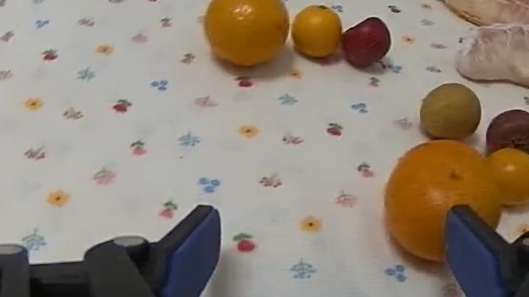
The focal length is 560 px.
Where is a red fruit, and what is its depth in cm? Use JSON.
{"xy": [369, 41], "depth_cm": 27.1}
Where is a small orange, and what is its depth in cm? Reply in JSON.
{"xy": [243, 18], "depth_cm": 23.9}
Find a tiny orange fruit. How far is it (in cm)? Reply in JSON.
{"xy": [314, 28], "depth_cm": 26.8}
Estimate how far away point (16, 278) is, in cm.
7.7
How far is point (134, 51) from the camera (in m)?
0.25
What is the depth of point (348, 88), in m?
0.27
